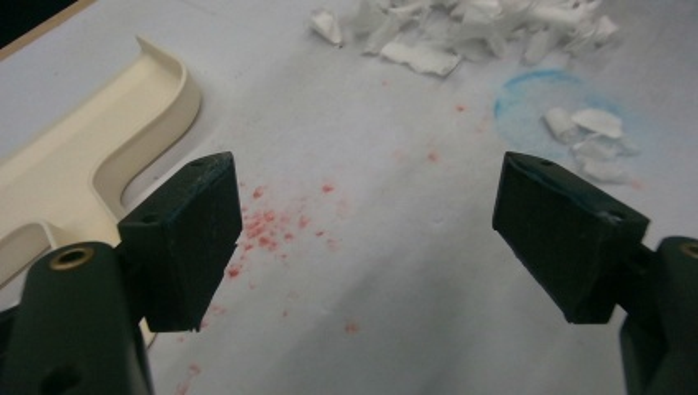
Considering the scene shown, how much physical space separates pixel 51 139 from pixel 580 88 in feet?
0.956

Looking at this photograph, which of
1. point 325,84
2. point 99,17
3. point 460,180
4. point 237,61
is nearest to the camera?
point 460,180

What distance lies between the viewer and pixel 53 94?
0.833 ft

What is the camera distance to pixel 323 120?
17.5 centimetres

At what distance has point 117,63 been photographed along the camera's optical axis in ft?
0.841

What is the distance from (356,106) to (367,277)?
88 mm

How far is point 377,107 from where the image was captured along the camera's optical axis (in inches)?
6.75

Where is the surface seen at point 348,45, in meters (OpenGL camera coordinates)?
(-0.001, 0.087, -0.203)

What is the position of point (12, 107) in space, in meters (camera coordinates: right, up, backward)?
(-0.243, 0.065, -0.256)

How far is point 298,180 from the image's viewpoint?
0.159 meters

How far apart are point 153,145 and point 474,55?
16.5 cm

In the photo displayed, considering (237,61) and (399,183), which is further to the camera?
(237,61)

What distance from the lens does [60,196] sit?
0.623 feet

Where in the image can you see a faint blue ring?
(547,102)

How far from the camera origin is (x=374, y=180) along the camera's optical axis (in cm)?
15.0

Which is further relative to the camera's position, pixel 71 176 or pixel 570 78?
pixel 71 176

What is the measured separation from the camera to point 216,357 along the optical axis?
12.5 centimetres

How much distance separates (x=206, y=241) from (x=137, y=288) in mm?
17
